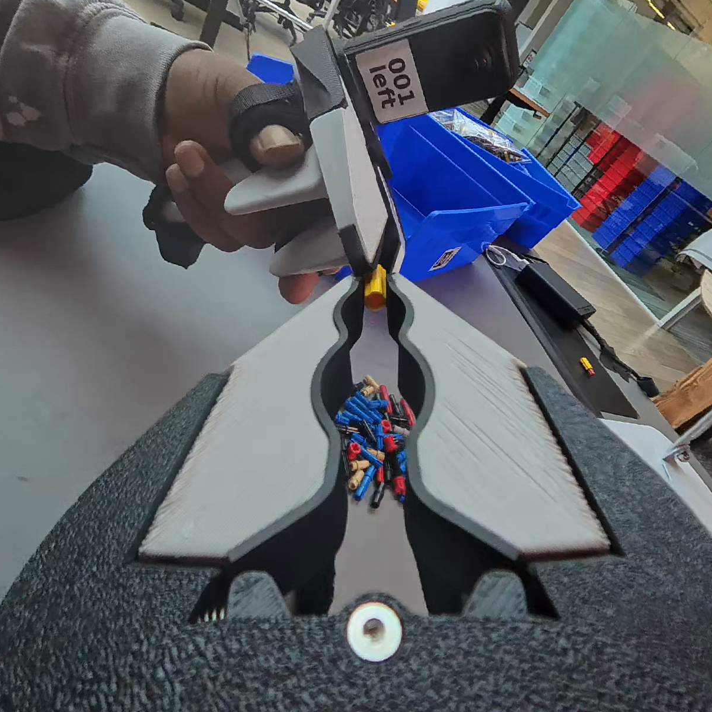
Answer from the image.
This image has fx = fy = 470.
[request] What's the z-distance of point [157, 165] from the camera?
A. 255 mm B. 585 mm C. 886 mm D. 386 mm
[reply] A.
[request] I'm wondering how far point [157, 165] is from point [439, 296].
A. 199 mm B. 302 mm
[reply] B.
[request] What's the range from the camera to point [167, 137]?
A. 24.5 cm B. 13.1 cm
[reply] A.
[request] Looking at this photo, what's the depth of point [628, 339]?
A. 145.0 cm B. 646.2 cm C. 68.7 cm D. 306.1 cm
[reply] D.
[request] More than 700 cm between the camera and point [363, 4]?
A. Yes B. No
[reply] B.
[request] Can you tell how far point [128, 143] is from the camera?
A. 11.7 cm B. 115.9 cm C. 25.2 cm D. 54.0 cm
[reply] C.
